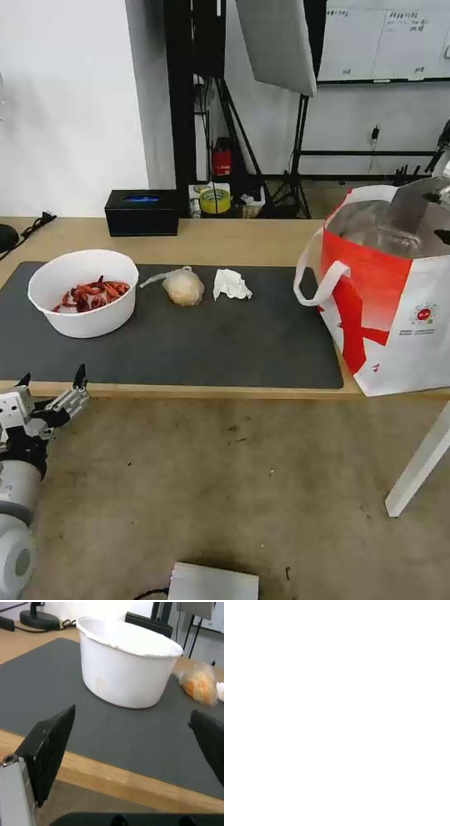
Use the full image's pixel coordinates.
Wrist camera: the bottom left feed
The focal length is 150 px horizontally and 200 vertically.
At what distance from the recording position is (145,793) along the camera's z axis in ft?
0.565

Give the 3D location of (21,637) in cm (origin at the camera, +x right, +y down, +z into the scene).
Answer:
(-27.3, -17.4, 46.9)

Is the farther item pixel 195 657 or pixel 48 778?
pixel 195 657

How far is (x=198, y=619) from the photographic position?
2.274 m

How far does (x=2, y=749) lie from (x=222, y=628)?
10.072 ft

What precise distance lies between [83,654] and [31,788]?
0.233 m

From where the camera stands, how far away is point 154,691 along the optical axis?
10.90 inches

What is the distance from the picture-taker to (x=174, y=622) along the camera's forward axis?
2551mm

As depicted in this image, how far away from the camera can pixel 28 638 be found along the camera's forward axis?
470mm

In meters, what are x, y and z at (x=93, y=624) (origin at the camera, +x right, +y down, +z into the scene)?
(-0.041, -0.156, 0.353)

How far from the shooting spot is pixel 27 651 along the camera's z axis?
0.403 metres

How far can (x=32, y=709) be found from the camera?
0.771ft

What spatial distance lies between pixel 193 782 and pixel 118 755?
10.2cm

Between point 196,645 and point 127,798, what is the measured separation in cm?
307.7

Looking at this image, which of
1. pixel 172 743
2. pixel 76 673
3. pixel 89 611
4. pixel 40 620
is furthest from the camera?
pixel 89 611

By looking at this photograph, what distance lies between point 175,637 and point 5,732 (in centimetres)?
294.1

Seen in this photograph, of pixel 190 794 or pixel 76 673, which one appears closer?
pixel 190 794

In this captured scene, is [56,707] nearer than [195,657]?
Yes

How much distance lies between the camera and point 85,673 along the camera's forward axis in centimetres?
29.7

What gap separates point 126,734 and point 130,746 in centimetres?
2.1

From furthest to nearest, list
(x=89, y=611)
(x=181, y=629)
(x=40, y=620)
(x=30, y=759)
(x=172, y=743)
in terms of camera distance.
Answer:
(x=181, y=629) → (x=89, y=611) → (x=40, y=620) → (x=172, y=743) → (x=30, y=759)

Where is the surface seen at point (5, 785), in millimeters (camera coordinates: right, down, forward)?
(-46, 23, 67)

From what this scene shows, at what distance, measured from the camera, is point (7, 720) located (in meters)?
0.210
